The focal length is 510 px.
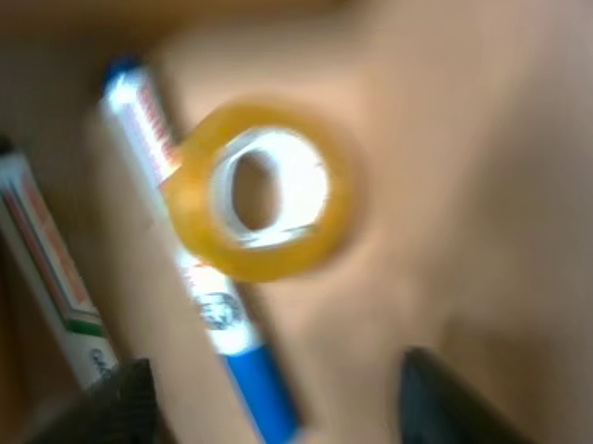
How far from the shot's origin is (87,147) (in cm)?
17.4

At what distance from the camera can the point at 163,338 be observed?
0.602ft

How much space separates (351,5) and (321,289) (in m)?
0.10

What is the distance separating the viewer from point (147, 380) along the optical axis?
8.9 cm

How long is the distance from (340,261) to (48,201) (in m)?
0.11

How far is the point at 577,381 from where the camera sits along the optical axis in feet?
0.69

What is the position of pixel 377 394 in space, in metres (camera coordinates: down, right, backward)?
(0.064, 0.030, -0.195)

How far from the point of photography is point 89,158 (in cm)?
17.4

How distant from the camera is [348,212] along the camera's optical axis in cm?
18.6

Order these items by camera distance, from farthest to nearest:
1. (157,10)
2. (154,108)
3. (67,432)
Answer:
(154,108), (157,10), (67,432)

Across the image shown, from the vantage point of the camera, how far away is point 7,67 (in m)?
0.17

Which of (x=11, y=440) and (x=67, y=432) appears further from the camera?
(x=11, y=440)

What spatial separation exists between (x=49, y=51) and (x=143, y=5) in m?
0.05

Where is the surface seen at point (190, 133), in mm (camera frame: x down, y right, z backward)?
(-31, -37, -174)

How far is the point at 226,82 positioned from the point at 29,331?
0.363 ft

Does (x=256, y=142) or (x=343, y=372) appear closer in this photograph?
(x=256, y=142)

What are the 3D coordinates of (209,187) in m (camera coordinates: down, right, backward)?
(-0.011, -0.028, -0.164)

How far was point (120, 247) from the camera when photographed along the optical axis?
17.9 centimetres

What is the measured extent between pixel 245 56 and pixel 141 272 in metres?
0.09

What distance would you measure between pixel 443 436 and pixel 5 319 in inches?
6.13

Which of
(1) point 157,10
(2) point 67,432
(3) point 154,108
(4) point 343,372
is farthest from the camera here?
(4) point 343,372

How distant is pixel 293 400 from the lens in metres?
0.19
